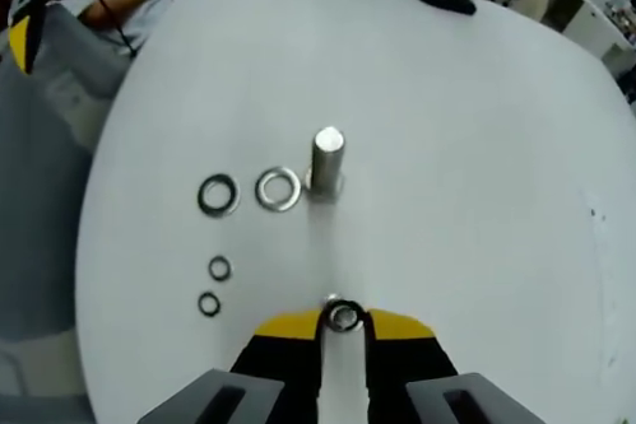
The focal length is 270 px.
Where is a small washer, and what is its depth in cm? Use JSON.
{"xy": [279, 172], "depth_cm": 21.0}
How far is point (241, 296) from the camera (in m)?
0.17
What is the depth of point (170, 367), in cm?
14.3
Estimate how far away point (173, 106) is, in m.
0.23
